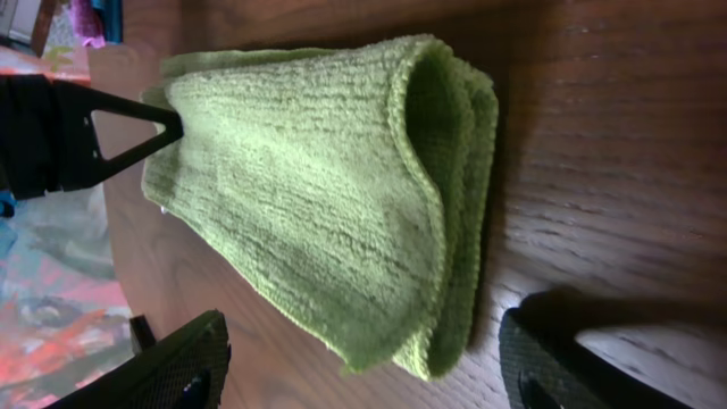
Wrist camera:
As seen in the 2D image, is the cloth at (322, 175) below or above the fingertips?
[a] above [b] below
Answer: a
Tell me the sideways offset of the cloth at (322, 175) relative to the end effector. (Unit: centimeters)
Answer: Left by 1.4 cm.
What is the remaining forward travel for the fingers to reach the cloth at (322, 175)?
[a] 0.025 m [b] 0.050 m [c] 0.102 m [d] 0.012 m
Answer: b
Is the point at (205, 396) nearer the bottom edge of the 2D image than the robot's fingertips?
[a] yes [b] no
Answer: a
